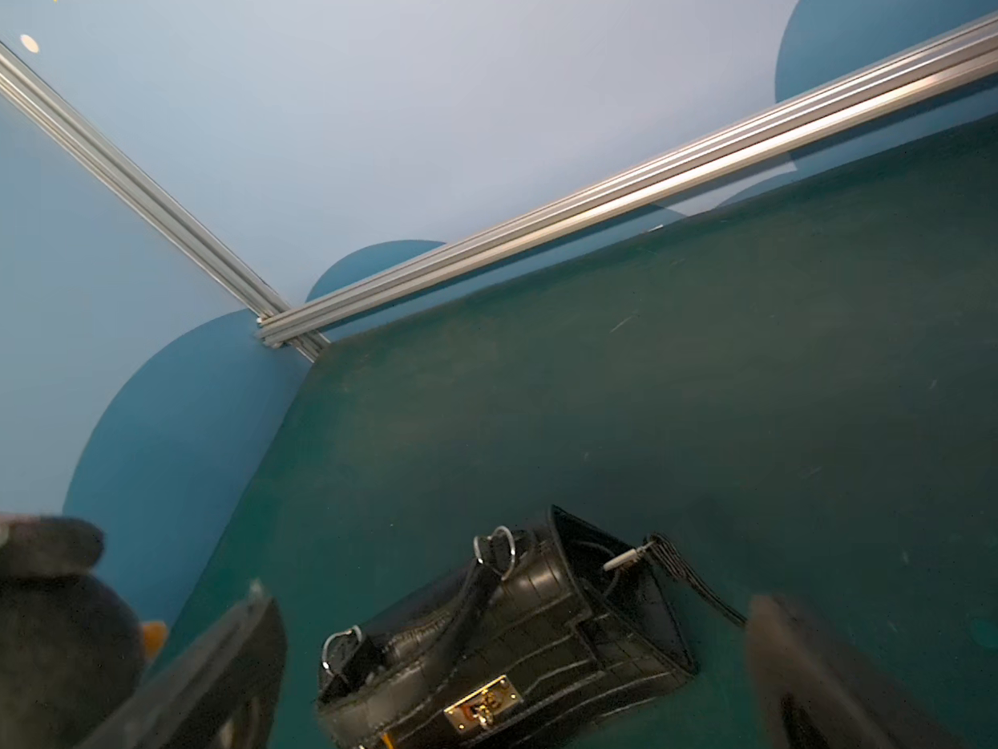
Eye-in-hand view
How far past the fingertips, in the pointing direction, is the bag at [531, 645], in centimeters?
12.7cm
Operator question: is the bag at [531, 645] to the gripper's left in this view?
no
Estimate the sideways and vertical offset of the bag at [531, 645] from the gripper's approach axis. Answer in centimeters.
right: 1.5cm, down: 17.9cm
